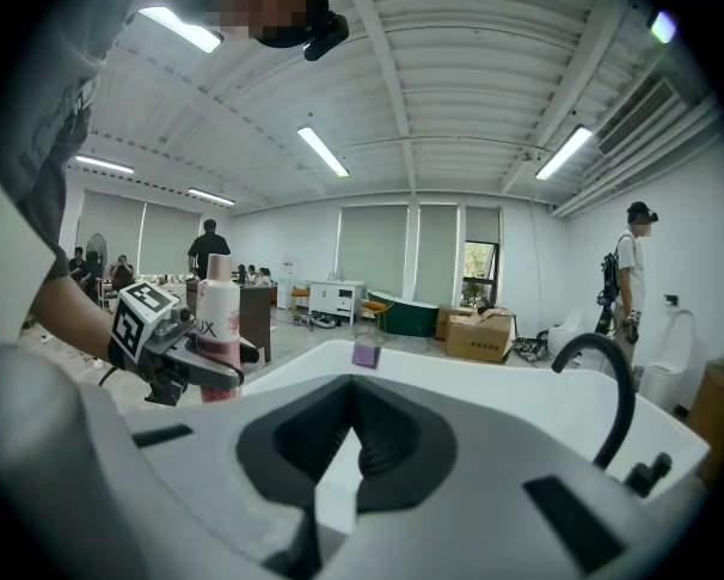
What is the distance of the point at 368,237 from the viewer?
356.8 centimetres

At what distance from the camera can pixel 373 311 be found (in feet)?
8.442

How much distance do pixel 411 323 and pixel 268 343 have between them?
6.843 ft

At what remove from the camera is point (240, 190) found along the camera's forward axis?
343.7 cm

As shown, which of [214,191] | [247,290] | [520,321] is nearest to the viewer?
[247,290]

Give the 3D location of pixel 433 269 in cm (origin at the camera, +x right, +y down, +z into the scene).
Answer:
(133.3, -38.1, 324.0)

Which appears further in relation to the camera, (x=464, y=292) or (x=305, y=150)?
(x=464, y=292)

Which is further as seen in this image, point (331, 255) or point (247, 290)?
point (331, 255)

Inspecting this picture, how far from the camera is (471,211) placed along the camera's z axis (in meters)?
3.027

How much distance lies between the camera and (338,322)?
3.128 metres

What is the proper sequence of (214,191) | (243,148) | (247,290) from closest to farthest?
(247,290) → (243,148) → (214,191)

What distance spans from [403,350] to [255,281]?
4.060 metres

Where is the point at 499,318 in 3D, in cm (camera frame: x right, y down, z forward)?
(164.6, 34.2, 183.6)

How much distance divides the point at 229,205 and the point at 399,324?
5503 mm

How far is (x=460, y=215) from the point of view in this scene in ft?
9.913

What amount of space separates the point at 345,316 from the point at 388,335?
92.3cm

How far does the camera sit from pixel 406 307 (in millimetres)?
2777

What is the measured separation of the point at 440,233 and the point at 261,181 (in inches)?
151.37

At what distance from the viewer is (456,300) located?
308.2cm

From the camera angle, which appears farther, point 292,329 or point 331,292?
point 331,292

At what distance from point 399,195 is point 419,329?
2.591m

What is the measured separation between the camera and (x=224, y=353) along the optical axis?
18.9 cm

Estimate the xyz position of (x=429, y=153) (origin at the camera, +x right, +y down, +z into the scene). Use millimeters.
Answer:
(1010, -2031, 2222)
